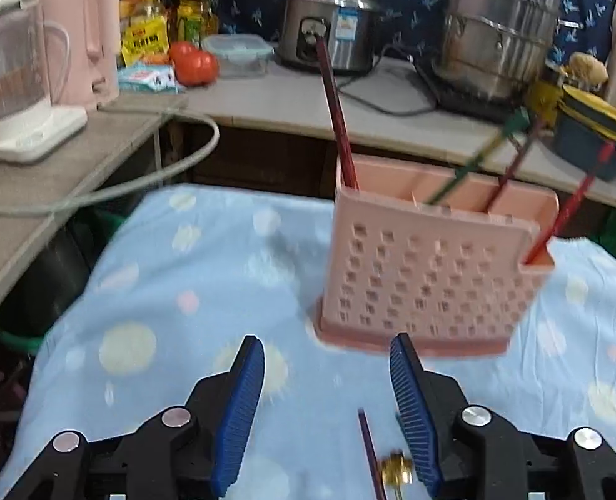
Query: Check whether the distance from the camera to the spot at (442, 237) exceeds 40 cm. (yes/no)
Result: no
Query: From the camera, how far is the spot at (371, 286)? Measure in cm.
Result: 28.1
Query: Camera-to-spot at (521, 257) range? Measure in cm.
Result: 24.8
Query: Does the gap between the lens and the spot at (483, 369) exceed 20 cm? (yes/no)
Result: yes
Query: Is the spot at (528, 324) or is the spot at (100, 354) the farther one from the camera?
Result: spot at (528, 324)
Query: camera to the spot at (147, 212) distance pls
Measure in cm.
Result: 41.6
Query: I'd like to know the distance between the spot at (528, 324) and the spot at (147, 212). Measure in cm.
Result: 43.8
